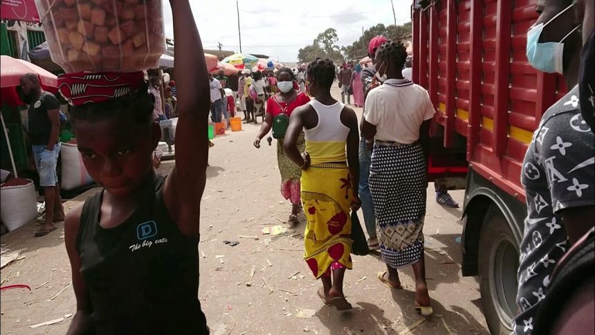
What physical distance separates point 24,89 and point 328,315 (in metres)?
4.84

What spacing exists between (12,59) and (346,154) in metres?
5.07

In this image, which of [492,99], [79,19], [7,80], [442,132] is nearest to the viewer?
[79,19]

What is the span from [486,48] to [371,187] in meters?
1.40

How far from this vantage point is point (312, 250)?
388 centimetres

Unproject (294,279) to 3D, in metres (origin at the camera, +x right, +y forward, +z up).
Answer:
(-0.03, 4.45, -1.04)

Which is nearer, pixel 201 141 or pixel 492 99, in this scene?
pixel 201 141

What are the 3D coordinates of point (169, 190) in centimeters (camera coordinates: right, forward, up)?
(-41, 154, -7)

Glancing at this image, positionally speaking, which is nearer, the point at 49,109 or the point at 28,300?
the point at 28,300

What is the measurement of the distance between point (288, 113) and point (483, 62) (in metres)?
3.08

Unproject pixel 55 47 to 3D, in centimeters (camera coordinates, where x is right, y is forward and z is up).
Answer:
(-68, 135, 34)

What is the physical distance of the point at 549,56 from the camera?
5.41 ft

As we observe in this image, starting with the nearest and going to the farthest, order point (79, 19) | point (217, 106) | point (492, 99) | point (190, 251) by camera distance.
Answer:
1. point (79, 19)
2. point (190, 251)
3. point (492, 99)
4. point (217, 106)

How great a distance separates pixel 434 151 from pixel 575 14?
3.33 m

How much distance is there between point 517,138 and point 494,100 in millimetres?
287

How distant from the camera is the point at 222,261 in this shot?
16.4 feet

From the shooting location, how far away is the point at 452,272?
4402 millimetres

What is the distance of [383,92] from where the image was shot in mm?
3658

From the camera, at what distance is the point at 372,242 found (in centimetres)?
498

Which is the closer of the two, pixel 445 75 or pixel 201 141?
pixel 201 141

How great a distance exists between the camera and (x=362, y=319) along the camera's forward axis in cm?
368

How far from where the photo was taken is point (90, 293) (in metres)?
1.59

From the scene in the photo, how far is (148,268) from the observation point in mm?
1485
